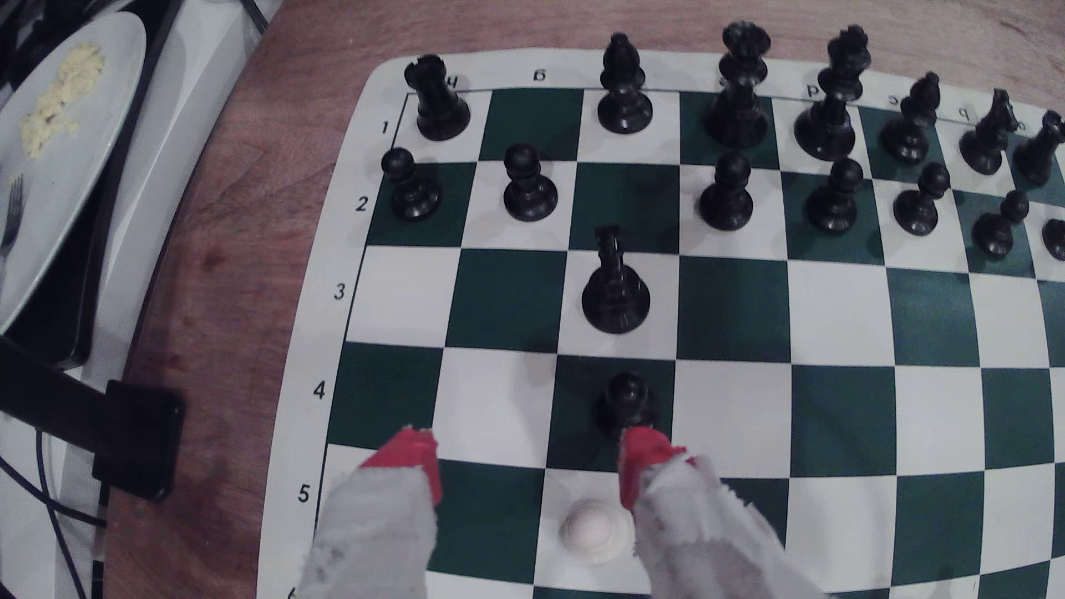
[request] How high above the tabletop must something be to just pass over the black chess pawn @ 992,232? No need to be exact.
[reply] 29 mm
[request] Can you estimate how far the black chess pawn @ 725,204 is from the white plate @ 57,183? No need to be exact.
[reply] 354 mm
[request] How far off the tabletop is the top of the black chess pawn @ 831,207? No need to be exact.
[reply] 31 mm
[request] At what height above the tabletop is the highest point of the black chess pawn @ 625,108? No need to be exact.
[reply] 43 mm
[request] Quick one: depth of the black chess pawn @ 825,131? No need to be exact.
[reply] 230 mm
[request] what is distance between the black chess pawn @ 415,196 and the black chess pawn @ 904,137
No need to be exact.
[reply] 190 mm
